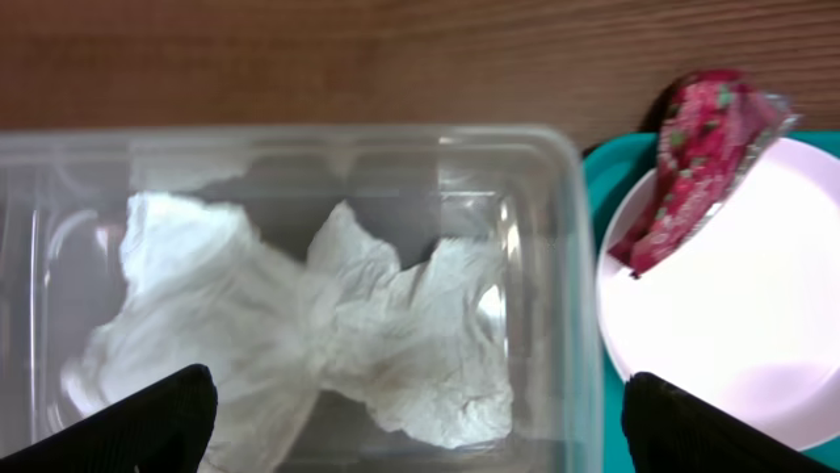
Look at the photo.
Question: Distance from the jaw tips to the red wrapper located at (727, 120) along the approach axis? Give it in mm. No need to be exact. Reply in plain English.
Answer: About 175 mm.

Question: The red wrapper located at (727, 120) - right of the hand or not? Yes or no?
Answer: yes

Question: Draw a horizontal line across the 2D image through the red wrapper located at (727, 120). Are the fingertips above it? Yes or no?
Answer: No.

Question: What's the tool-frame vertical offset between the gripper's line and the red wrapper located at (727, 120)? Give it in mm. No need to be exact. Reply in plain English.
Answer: Nudge it 26 mm up.

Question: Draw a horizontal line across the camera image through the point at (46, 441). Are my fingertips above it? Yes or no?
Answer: Yes.

